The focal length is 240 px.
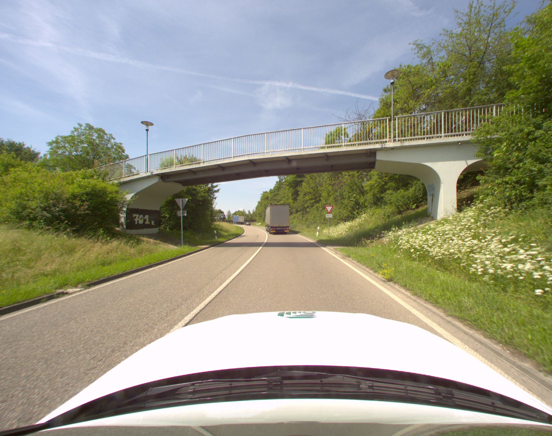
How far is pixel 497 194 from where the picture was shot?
7.13m

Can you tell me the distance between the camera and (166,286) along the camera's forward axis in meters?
6.28

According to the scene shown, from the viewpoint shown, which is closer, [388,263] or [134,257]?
[388,263]

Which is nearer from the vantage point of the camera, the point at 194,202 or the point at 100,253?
the point at 100,253

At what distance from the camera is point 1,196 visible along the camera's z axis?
1281 cm

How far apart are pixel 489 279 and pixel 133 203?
67.7 ft

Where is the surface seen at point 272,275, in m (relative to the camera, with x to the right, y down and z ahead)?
(-0.07, 1.67, 6.97)

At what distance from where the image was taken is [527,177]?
6190 millimetres

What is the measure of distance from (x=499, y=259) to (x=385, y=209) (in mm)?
13681

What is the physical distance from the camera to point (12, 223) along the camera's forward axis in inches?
443

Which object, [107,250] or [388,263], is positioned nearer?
[388,263]

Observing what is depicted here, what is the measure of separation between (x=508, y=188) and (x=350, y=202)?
16416 millimetres

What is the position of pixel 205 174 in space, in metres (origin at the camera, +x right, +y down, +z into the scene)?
(-4.66, -2.85, 16.30)

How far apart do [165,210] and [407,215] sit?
20390mm

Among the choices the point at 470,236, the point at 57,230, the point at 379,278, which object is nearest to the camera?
the point at 379,278

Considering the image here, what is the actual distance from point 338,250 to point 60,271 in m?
10.6

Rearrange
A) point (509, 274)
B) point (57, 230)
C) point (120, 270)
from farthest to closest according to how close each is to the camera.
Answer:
point (57, 230) > point (120, 270) > point (509, 274)

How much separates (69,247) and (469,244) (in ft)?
46.1

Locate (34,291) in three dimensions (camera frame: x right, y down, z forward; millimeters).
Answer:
(-5379, 1644, 5716)

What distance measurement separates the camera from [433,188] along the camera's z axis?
40.1 ft

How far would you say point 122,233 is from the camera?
1476 centimetres

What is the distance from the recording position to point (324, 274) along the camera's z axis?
22.1 ft

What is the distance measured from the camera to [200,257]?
38.6 feet
